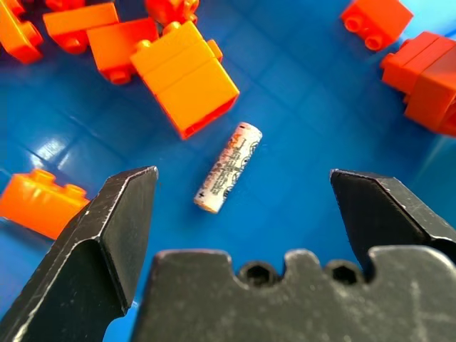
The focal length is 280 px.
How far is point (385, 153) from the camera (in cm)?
16.4
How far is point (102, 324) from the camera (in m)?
0.064
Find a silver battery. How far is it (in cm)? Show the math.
Location: (229, 167)
Endpoints: (203, 209), (253, 126)
Span in the image = sqrt((253 - 203)^2 + (209 - 126)^2) = 97 px
True span ≈ 4.9 cm
Depth = focal length * true span / span in the image = 280 * 4.9 / 97 = 14.1 cm
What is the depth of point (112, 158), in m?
0.141
